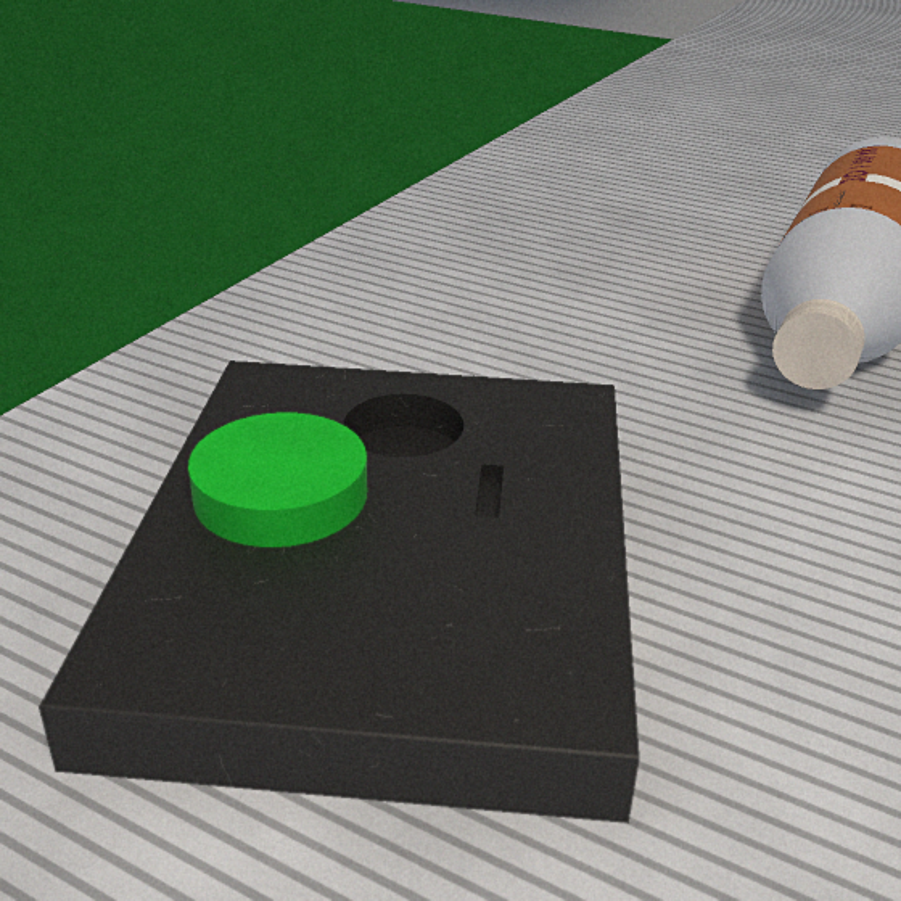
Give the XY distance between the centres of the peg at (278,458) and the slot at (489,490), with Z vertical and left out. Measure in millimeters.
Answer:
62
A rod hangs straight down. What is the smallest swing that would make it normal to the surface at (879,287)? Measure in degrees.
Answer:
50
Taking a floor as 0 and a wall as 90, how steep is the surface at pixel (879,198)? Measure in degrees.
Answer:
8
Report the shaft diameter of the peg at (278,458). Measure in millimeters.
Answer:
51
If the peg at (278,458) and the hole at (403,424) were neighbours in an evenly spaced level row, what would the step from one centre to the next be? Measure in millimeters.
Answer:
54
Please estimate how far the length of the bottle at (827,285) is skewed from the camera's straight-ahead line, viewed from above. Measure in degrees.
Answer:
25
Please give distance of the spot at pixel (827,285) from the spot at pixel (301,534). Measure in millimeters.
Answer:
222
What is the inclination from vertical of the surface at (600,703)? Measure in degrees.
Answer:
90
